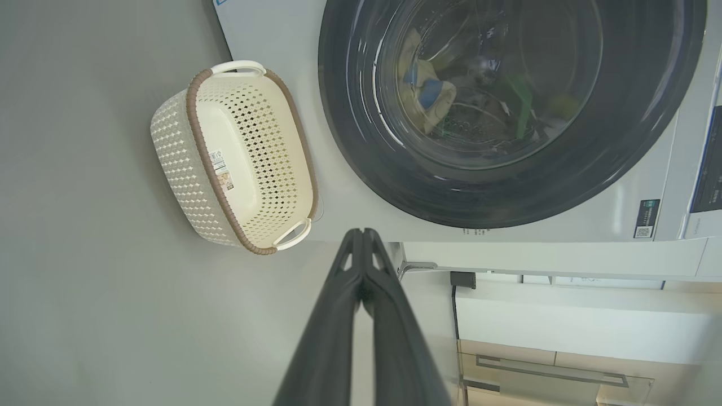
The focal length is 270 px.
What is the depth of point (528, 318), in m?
3.105
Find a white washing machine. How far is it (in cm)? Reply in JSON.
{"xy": [507, 119], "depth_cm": 42.6}
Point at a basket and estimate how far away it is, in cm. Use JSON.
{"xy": [227, 131], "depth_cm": 53.4}
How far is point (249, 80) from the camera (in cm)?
46.5
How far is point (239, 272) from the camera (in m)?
0.542
